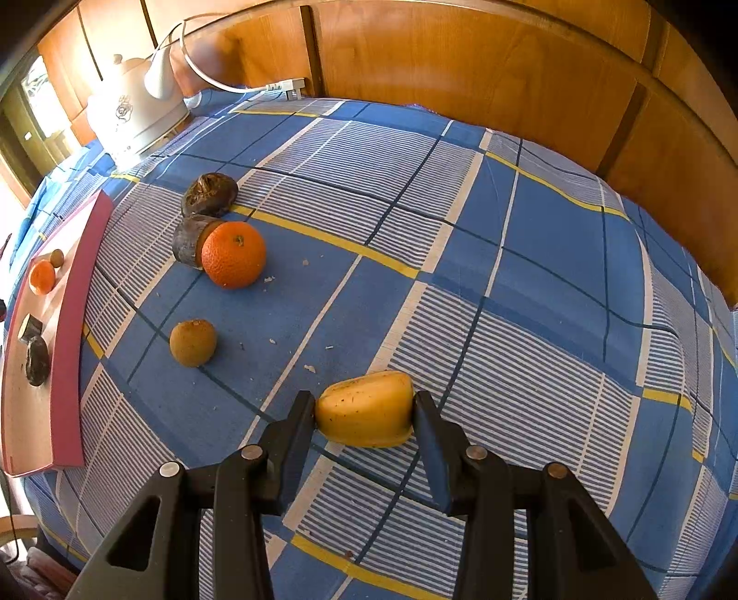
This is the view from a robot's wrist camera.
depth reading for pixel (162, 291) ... 6 inches
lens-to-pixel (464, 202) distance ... 7 inches
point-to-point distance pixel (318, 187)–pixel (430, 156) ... 4 inches
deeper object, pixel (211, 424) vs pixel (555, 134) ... Pixel (555, 134)
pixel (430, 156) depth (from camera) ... 8 inches
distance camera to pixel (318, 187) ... 8 inches
